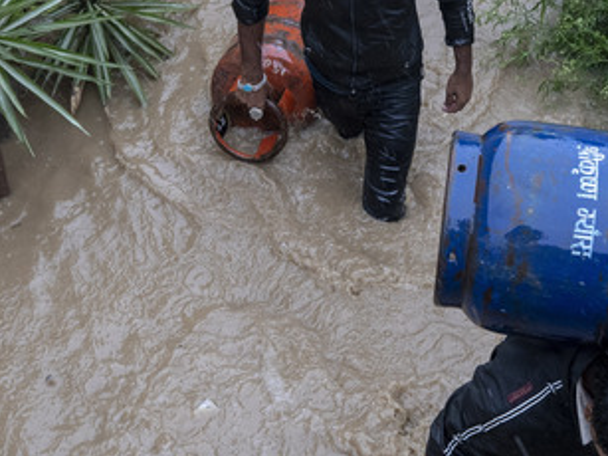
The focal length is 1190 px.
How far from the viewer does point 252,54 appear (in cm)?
387

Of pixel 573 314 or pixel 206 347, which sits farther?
pixel 206 347

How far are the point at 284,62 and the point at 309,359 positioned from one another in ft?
3.52

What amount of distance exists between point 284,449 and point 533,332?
1485 mm

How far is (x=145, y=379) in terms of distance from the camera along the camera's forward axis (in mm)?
3911

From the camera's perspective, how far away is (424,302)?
4.05m

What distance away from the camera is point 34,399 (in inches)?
153

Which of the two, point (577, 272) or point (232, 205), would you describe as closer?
point (577, 272)

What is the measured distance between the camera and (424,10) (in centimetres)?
482

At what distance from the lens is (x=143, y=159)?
4427 mm

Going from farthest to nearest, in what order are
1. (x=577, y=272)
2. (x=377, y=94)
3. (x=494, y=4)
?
(x=494, y=4)
(x=377, y=94)
(x=577, y=272)

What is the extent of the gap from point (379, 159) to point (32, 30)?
1.26 m

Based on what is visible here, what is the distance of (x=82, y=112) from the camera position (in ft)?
15.0

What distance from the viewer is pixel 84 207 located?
4317 millimetres

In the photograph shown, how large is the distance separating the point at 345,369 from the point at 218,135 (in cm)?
101

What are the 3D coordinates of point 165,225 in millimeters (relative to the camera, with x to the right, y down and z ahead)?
(-471, -10, 4271)

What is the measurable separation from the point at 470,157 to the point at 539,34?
91.0 inches

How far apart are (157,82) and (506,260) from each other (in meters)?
2.58

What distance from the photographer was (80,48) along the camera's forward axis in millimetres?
4549

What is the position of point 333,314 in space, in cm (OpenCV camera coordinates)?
(10, 29, 403)

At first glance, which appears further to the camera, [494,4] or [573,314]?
[494,4]

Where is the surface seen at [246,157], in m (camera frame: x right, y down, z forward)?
(-0.20, -0.25, 4.36)

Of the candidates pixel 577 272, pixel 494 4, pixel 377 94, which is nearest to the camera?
pixel 577 272
